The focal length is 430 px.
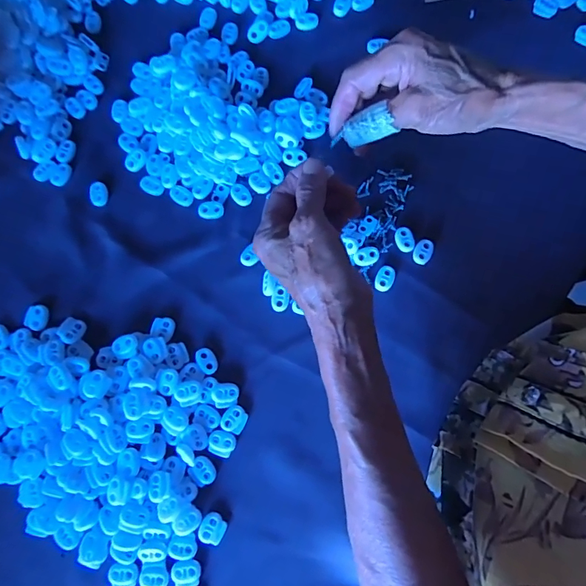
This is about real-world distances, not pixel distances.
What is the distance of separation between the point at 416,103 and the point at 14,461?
0.398m

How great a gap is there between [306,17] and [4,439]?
18.21 inches

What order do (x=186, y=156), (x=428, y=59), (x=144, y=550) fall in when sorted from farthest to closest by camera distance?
(x=186, y=156), (x=144, y=550), (x=428, y=59)

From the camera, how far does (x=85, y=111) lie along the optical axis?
40.9cm

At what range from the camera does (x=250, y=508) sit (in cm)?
34.2

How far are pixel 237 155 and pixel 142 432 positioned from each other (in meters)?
0.248

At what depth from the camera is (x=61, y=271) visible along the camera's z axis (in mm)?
377

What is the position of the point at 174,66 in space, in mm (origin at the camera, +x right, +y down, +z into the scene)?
(-110, -211, 403)

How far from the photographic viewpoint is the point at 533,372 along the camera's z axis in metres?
0.300

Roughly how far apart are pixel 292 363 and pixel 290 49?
30.5cm

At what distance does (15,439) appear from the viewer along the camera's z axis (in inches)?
13.69

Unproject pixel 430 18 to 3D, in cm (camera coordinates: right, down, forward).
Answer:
(13.7, -27.5, 43.3)

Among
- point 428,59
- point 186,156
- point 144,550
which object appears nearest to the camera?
point 428,59

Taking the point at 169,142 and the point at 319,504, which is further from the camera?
the point at 169,142

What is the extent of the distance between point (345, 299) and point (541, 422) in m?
0.146

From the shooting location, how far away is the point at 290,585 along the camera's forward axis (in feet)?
1.081

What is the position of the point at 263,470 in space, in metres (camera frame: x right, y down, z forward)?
(-0.024, 0.142, 0.345)

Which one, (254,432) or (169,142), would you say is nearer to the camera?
(254,432)

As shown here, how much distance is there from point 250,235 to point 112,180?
5.46 inches

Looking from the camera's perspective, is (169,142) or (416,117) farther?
(169,142)

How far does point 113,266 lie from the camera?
0.377m

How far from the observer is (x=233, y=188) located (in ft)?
1.281

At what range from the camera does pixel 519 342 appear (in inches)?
13.84
